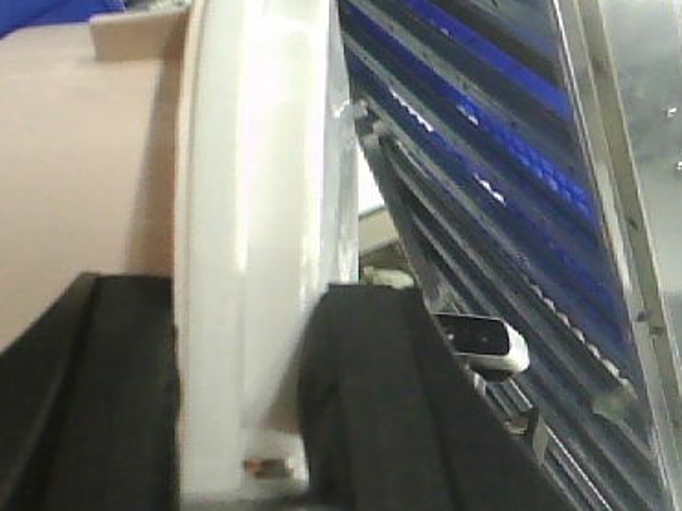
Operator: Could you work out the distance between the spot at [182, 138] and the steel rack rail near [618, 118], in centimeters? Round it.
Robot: ~72 cm
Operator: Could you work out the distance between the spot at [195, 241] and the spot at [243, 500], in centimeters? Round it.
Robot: ~3 cm
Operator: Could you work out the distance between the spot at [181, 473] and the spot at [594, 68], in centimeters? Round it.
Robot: ~71 cm
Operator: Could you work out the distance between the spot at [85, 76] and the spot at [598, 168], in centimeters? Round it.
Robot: ~75 cm
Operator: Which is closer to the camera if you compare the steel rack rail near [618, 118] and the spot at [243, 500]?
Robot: The spot at [243, 500]
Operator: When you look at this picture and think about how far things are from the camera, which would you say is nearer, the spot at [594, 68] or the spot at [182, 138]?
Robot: The spot at [182, 138]
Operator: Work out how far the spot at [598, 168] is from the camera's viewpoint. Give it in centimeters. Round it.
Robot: ~83 cm
